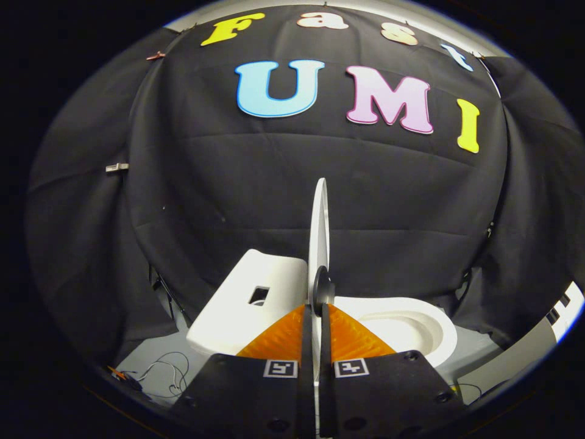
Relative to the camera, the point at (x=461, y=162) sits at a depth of 626 mm.
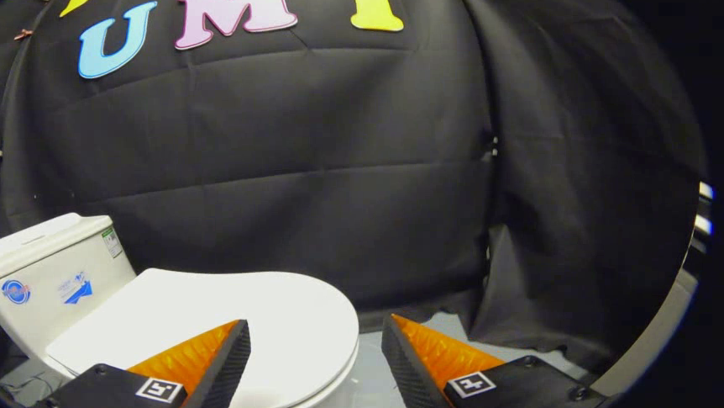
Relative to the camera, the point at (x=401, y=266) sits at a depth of 842 mm.
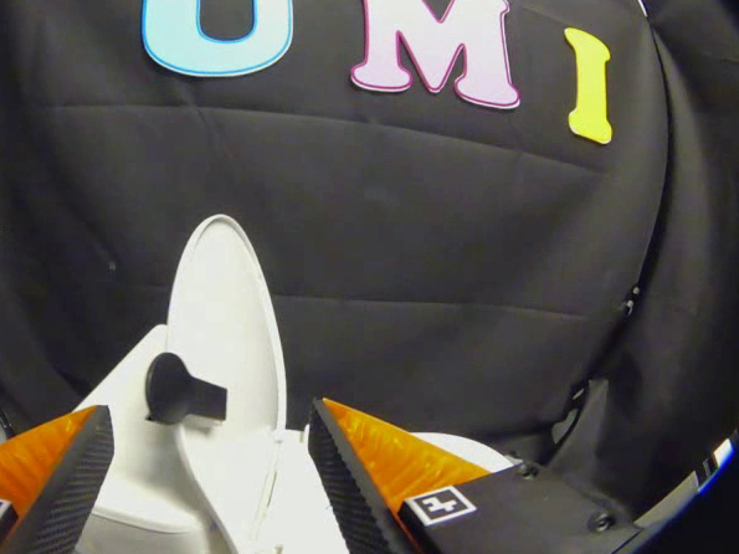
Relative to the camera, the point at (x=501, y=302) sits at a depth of 939 mm.
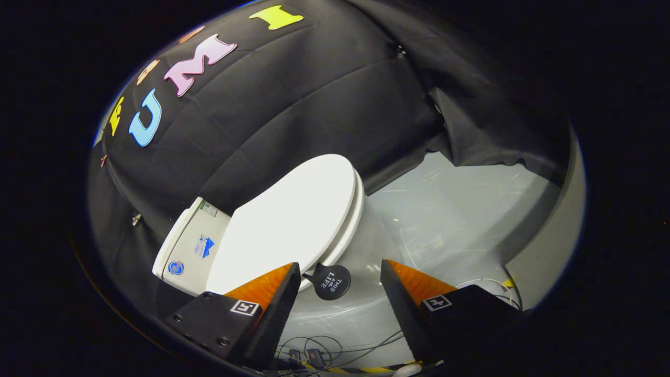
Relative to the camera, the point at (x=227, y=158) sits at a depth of 614 mm.
